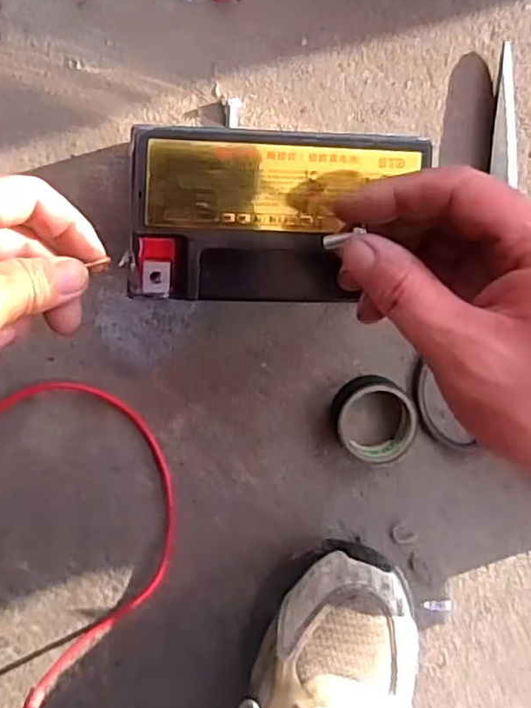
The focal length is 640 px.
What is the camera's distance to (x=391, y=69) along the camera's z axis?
369mm

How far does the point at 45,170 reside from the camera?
0.36 m

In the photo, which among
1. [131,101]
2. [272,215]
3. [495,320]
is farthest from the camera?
[131,101]

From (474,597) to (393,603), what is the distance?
0.09 m

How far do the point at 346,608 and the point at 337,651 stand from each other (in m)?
0.02

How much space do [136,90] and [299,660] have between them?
0.34 meters

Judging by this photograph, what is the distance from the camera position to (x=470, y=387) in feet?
0.72

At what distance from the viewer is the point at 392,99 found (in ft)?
1.23

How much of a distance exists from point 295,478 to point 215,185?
215mm

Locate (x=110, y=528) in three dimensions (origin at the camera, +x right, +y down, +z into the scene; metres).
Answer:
(-0.097, 0.102, 0.419)

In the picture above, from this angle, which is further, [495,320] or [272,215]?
[272,215]

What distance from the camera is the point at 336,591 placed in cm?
40.3

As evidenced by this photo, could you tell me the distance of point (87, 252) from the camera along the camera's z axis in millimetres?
274

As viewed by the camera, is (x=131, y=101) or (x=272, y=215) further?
(x=131, y=101)

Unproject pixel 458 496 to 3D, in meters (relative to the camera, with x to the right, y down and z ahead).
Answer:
(0.121, 0.083, 0.438)

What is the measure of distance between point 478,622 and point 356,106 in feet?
1.14

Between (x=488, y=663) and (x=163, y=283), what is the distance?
0.35 m

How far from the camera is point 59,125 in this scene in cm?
34.8

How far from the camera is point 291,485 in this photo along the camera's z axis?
431mm

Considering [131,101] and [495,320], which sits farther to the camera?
[131,101]

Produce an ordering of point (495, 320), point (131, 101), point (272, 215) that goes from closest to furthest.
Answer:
point (495, 320) → point (272, 215) → point (131, 101)

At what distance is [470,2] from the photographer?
14.29 inches

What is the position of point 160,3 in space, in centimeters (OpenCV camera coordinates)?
(-6.1, -20.4, 33.5)
